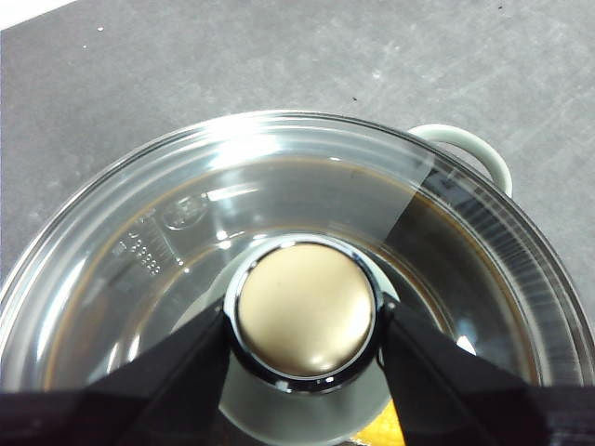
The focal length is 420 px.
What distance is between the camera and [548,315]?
186 millimetres

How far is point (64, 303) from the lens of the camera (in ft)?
0.614

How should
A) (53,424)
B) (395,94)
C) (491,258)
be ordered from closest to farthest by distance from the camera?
(53,424)
(491,258)
(395,94)

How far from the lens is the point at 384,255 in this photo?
0.248 metres

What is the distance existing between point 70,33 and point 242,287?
43.4 cm

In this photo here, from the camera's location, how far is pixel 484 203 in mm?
208

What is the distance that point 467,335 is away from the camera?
0.226m

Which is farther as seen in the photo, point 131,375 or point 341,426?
point 341,426

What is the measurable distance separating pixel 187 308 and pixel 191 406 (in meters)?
0.124

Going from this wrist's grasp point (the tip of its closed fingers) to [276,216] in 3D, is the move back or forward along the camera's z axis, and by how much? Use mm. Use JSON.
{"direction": "forward", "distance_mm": 106}

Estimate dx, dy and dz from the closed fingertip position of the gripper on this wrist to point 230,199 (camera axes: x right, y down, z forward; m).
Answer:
(-0.040, -0.040, 0.096)

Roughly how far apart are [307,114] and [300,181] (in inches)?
1.41

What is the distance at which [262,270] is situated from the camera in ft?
0.410

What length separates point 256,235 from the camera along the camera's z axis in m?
0.238

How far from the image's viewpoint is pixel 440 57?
0.439 metres

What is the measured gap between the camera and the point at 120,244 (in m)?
0.203

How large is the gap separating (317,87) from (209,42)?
12.4cm

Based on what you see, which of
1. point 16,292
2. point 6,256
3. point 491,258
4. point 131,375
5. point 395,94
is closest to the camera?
point 131,375

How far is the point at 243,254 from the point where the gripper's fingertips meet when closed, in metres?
0.040

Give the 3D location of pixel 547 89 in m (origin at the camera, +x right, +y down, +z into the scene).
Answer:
(0.243, -0.134, 0.424)

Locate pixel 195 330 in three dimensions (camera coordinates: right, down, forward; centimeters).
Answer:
(-2.9, 2.9, 11.3)

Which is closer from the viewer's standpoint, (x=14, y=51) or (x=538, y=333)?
(x=538, y=333)

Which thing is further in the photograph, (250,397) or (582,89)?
(582,89)

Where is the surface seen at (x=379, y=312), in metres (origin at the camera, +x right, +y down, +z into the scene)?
(0.022, 0.026, 0.124)

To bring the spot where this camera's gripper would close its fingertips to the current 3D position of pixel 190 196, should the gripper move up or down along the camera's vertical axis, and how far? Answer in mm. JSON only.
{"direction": "up", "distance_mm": 41}

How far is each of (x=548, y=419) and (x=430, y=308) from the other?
18.0cm
